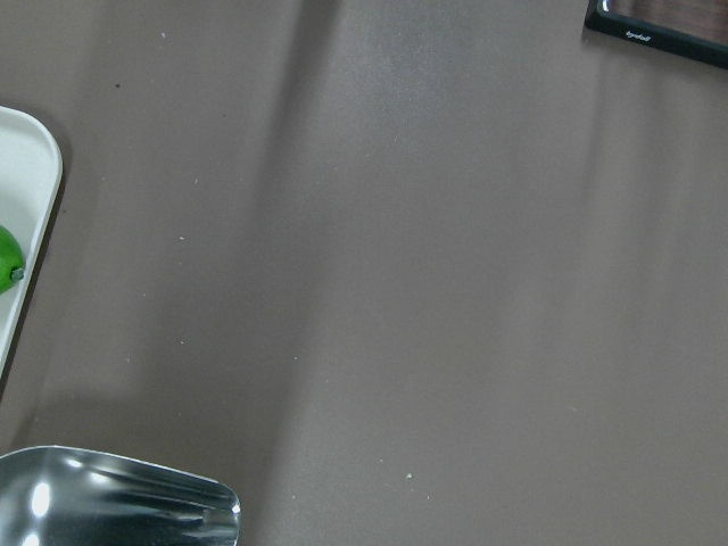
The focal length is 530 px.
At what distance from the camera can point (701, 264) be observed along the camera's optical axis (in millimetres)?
344

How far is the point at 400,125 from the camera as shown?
1.119 feet

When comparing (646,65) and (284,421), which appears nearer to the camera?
(284,421)

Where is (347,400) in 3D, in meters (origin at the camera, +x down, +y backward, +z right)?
(0.081, -0.329, -0.011)

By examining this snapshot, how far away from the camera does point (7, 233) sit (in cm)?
30.4

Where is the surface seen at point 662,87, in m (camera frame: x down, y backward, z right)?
(-0.123, -0.350, 0.198)

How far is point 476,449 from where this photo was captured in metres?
0.33

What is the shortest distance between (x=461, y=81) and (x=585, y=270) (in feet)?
0.48

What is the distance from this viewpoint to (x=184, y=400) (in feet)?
1.07

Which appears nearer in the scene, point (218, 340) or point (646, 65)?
point (218, 340)

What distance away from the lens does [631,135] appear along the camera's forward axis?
347 mm

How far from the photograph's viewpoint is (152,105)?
335 mm

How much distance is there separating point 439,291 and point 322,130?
128 mm

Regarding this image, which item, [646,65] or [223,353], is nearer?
[223,353]

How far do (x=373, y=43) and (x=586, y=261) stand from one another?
198 millimetres

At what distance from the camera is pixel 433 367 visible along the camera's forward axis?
333mm

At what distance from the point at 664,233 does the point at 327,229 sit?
0.22 meters

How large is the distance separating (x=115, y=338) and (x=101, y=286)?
0.111 feet

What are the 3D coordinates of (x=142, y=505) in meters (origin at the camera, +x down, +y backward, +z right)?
(0.140, -0.314, -0.133)

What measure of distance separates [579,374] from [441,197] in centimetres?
14.4

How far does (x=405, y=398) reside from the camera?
1.085 feet
